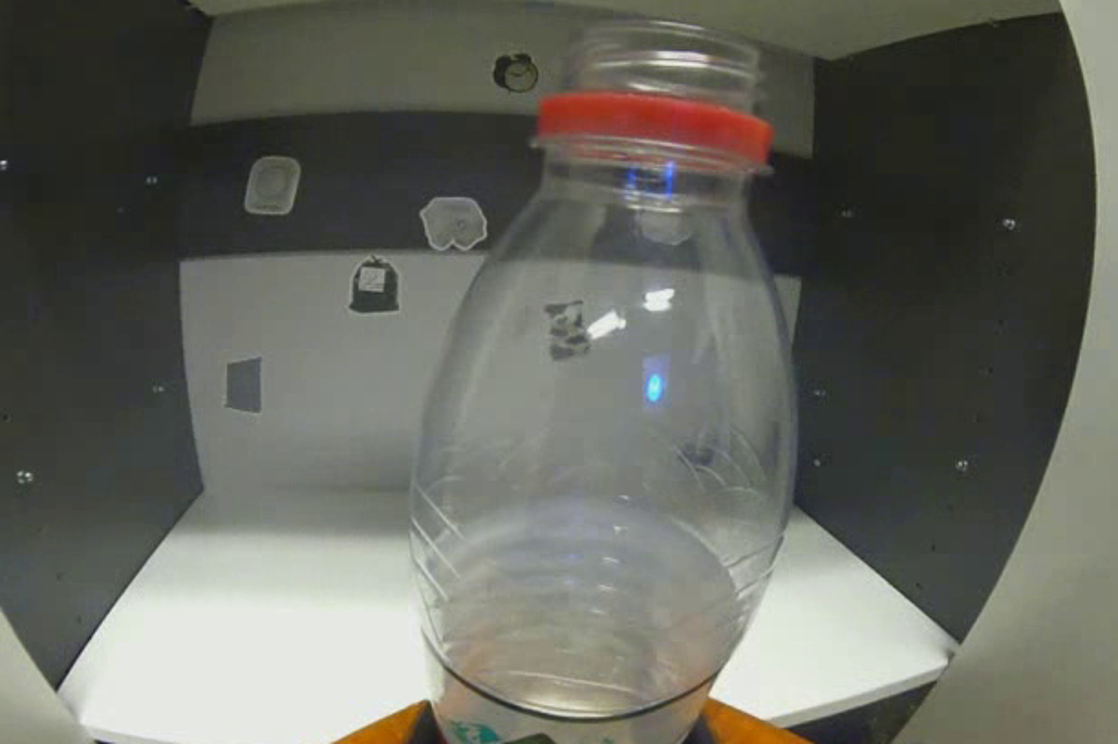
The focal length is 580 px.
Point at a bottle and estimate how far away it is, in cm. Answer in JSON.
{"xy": [606, 446], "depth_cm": 7.1}
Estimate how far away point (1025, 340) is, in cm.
22.6
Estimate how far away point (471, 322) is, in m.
0.080
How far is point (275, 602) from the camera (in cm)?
29.5
